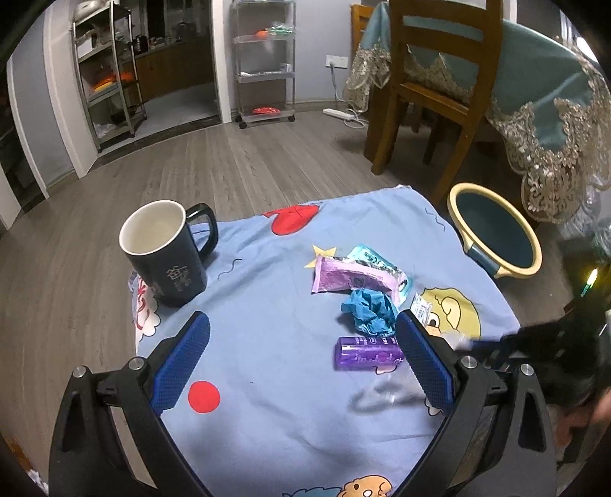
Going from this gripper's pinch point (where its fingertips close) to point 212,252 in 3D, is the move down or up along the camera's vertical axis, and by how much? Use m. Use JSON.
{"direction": "up", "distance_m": 0.031}

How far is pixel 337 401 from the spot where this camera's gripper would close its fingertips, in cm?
15.0

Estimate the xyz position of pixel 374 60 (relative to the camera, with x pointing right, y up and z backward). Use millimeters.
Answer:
(268, 713, -638)

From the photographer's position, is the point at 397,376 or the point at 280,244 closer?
the point at 397,376

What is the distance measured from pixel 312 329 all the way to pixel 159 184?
970 millimetres

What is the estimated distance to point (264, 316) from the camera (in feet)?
0.889

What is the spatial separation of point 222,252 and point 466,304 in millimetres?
363

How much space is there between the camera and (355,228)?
1.211 ft

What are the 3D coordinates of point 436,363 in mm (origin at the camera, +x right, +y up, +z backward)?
(48, -40, -67)

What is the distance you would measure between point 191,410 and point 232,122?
155.2 cm

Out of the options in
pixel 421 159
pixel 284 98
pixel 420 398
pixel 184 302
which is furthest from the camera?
pixel 284 98

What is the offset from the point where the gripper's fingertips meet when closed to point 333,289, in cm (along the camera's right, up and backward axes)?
(4.0, -1.5, -16.7)

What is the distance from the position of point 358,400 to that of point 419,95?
0.816 meters

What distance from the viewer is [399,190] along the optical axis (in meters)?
0.434

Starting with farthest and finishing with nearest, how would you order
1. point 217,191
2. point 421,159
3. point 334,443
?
point 421,159 > point 217,191 > point 334,443

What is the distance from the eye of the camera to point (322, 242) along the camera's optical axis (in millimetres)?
343

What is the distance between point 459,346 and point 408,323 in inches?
6.26

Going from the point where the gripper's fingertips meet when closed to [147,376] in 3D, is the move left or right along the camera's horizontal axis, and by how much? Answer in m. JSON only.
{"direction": "left", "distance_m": 0.053}

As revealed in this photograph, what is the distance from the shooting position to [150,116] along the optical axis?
5.653ft

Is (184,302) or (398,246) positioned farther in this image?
(398,246)

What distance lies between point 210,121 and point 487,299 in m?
1.733

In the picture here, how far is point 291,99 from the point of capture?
4.348 ft

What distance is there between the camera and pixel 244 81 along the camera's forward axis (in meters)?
1.020

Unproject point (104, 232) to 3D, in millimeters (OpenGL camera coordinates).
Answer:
(-788, 73, -689)

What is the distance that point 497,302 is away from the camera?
0.270 m

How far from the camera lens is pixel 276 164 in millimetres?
951

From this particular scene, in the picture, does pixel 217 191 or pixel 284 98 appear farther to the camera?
pixel 284 98
